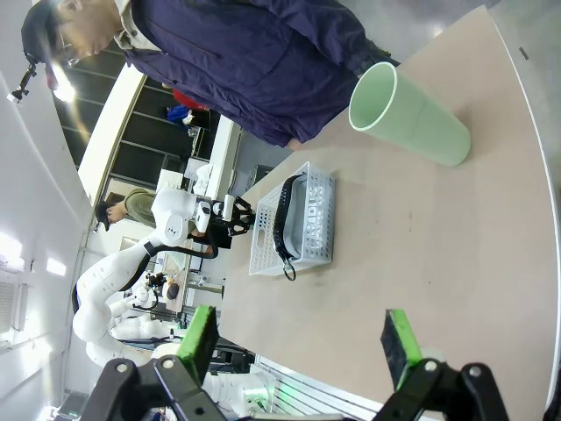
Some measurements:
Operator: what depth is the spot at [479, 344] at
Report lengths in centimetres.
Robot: 29.5 cm
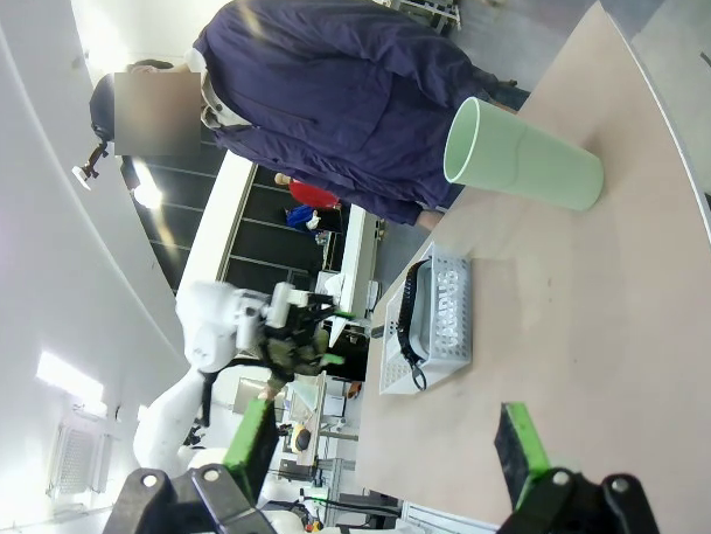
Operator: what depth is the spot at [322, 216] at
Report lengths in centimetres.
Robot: 545.8 cm
